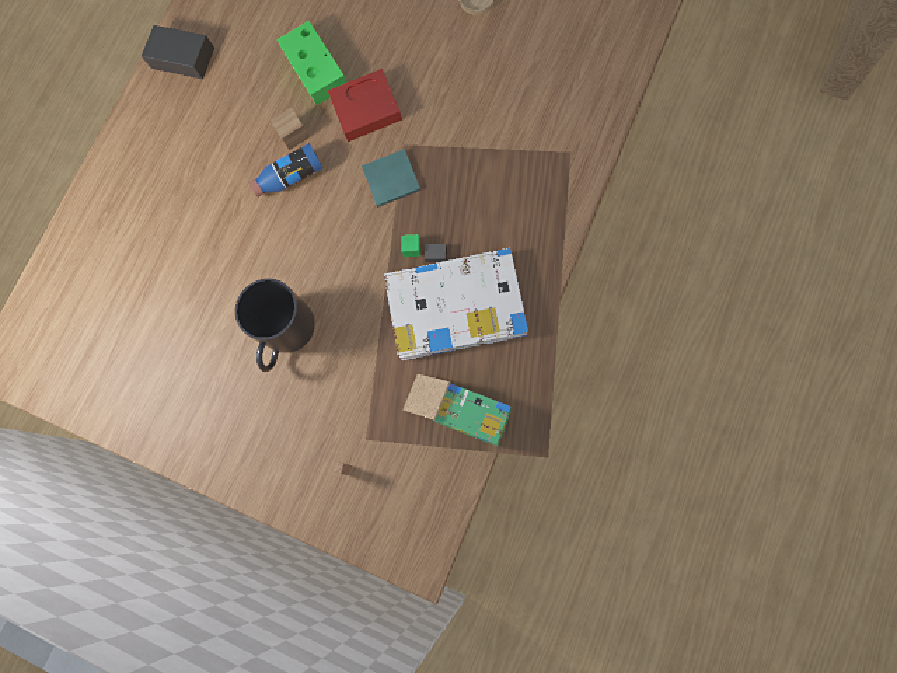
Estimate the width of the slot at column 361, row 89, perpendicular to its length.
~30 millimetres

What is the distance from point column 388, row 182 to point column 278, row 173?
~187 millimetres

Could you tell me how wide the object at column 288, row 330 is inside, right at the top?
~90 millimetres

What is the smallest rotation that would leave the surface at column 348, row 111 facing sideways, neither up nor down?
~90°

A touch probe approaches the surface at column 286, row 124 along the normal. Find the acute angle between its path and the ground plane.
~89°

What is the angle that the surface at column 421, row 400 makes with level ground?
~42°

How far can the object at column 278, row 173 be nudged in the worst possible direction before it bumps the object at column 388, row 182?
~66 millimetres

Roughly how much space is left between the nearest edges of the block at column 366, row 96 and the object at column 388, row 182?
~58 millimetres

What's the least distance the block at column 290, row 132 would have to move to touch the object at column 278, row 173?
~26 millimetres

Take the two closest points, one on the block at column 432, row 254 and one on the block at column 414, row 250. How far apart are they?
~8 millimetres

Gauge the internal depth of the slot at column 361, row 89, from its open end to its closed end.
~4 millimetres

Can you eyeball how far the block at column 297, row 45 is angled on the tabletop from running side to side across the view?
~59°

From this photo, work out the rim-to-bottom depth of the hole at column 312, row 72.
~9 millimetres

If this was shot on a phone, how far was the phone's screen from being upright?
~76°

